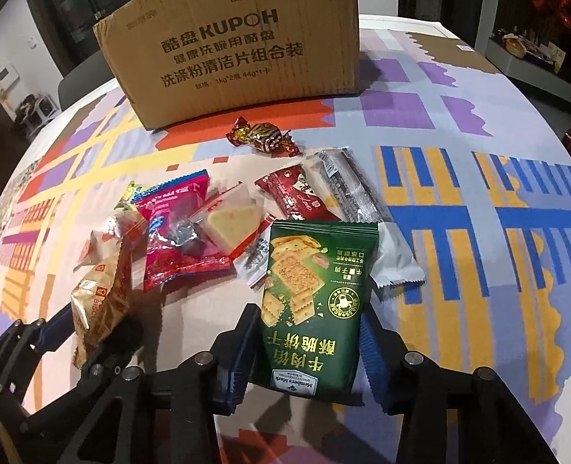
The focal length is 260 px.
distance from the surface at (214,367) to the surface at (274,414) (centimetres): 6.4
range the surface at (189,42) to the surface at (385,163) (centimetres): 19.3
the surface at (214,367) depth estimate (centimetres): 7.1
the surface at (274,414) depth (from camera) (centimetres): 10.7
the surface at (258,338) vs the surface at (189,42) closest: surface at (258,338)
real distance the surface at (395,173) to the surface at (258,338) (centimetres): 13.7
